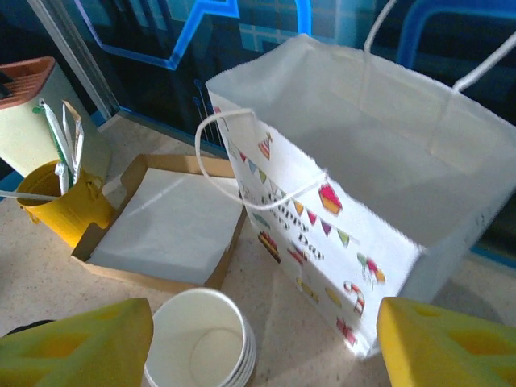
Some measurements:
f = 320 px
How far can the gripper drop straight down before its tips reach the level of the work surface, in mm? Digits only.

315

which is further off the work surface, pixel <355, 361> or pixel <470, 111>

pixel <470, 111>

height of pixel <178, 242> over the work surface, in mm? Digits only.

19

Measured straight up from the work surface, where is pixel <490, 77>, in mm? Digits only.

228

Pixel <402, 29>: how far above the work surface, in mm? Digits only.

259

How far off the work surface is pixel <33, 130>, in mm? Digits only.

158

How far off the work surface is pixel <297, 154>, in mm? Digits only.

267

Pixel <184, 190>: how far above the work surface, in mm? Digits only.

21

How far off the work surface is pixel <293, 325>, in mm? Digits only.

0

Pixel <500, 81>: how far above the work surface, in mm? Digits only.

226

